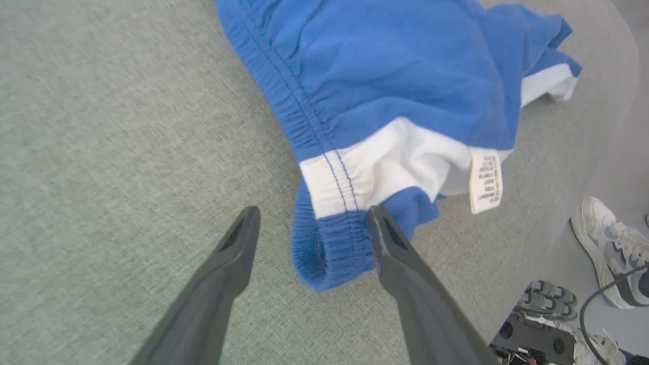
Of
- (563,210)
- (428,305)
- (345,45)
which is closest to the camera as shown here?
(428,305)

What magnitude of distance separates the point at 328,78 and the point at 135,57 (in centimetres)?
10.3

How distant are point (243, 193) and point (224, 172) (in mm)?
14

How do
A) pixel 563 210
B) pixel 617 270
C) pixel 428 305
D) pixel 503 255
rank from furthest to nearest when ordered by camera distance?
pixel 617 270, pixel 563 210, pixel 503 255, pixel 428 305

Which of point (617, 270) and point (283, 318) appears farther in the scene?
point (617, 270)

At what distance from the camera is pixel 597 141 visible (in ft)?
0.76

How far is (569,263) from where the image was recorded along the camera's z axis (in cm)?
58.7

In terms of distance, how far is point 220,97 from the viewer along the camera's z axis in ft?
0.46

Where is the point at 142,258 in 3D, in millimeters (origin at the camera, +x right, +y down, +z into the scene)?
(-80, 33, 113)

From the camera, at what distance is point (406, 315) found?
7.1 cm

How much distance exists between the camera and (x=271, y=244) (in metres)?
0.13

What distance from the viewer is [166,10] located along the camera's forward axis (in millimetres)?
150

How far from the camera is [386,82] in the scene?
11.7 cm

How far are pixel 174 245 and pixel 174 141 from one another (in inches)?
1.95

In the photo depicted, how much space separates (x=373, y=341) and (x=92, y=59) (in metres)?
0.20

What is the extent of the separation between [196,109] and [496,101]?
5.66 inches

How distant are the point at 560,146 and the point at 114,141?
0.30 metres

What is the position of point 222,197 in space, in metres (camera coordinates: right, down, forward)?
(-0.050, 0.007, 0.128)

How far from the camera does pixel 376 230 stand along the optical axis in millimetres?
94

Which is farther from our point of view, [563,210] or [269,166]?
[563,210]

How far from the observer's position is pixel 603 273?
0.58m

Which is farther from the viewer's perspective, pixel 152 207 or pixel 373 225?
pixel 152 207

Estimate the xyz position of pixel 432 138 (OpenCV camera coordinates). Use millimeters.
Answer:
(45, -18, 113)
